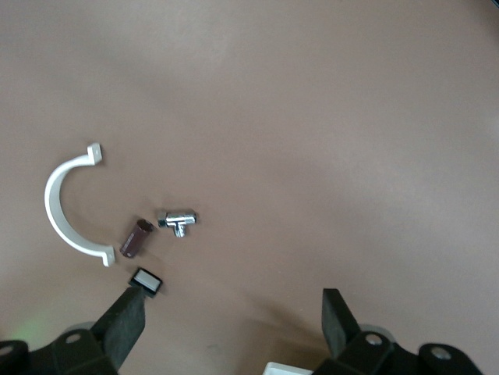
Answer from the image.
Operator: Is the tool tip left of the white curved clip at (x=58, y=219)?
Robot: No.
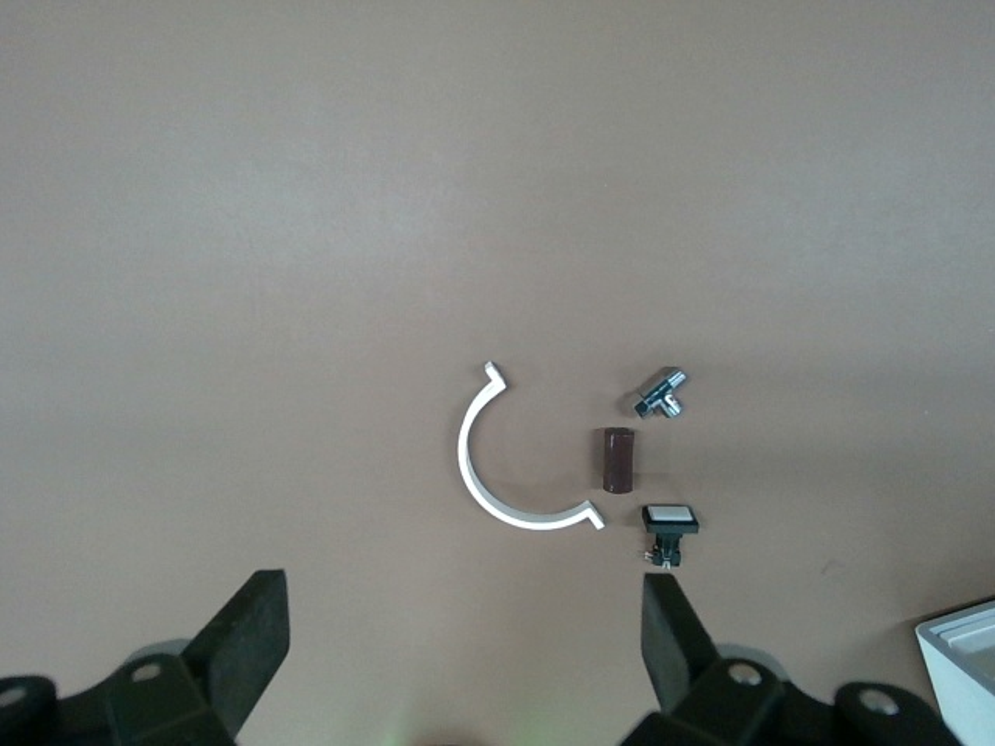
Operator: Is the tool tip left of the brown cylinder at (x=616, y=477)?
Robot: Yes.
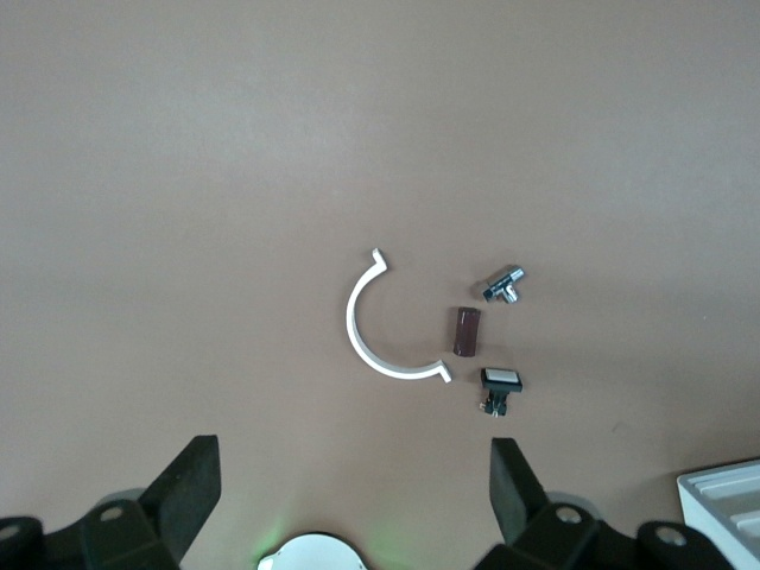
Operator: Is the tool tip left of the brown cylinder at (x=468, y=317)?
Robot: Yes.
